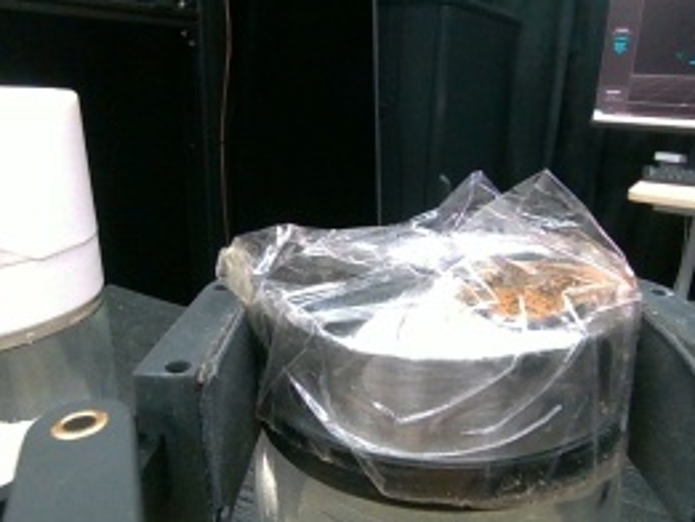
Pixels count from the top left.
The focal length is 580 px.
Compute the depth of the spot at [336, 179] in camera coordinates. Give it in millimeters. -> Estimated at 1395 millimeters.
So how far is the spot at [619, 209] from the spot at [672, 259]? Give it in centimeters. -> About 22.4 centimeters.
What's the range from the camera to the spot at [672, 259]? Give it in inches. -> Somewhere near 68.1 inches.
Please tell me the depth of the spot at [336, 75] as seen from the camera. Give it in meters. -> Roughly 1.322 meters.
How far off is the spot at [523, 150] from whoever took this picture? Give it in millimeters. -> The camera is 1936 millimeters from the spot at [523, 150].
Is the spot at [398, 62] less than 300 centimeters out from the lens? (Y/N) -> Y
